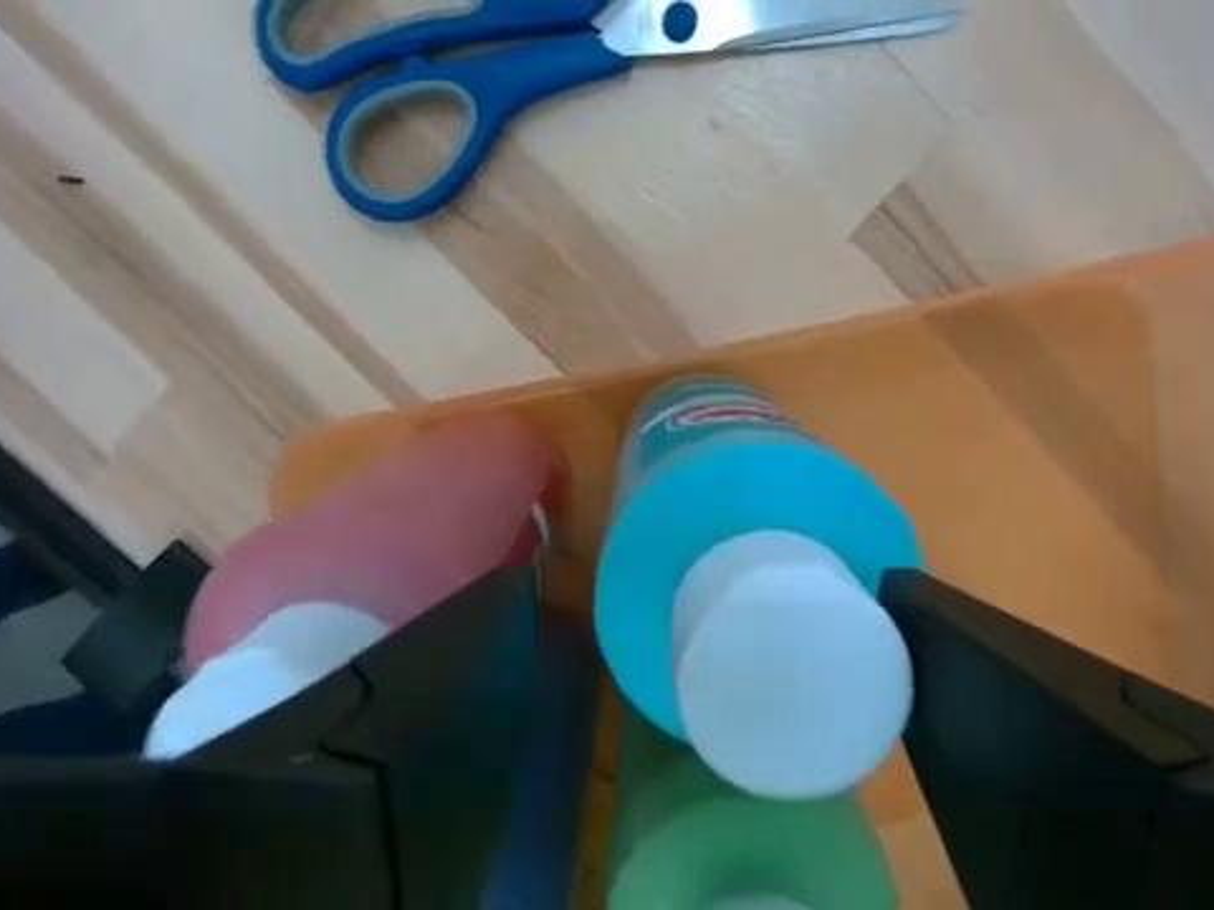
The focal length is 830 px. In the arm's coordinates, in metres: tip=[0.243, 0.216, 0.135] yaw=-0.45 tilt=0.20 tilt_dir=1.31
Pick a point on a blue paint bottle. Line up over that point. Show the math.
Blue paint bottle: pixel (747, 595)
Going straight down, the gripper lands at: (715, 601)
Offset right in the image ≈ 0.002 m
Offset up in the image ≈ 0.007 m
Image right, in the arm's axes = (cos(yaw), sin(yaw)) = (cos(-0.45), sin(-0.45)) = (0.900, -0.435)
Image up, in the arm's axes = (-sin(yaw), cos(yaw)) = (0.435, 0.900)
Move = offset right * image right + offset up * image up = 0.002 * (0.900, -0.435) + 0.007 * (0.435, 0.900) = (0.005, 0.005) m
Goal = tip + move = (0.243, 0.216) + (0.005, 0.005) = (0.248, 0.221) m
Length of the move = sqrt(0.005^2 + 0.005^2) = 0.007 m
Lined up before moving (within 0.02 m)? 0.007 < 0.02, so yes
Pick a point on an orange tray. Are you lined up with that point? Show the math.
Orange tray: pixel (1139, 405)
Going straight down, the gripper lands at: (715, 601)
Offset right in the image ≈ 0.140 m
Offset up in the image ≈ 0.012 m
Image right, in the arm's axes = (cos(yaw), sin(yaw)) = (cos(-0.45), sin(-0.45)) = (0.900, -0.435)
Image up, in the arm's axes = (-sin(yaw), cos(yaw)) = (0.435, 0.900)
Move = offset right * image right + offset up * image up = 0.140 * (0.900, -0.435) + 0.012 * (0.435, 0.900) = (0.131, -0.050) m
Goal = tip + move = (0.243, 0.216) + (0.131, -0.050) = (0.374, 0.166) m
Length of the move = sqrt(0.131^2 + (-0.050)^2) = 0.140 m
Lined up (within 0.02 m)? 0.140 >= 0.02, so no
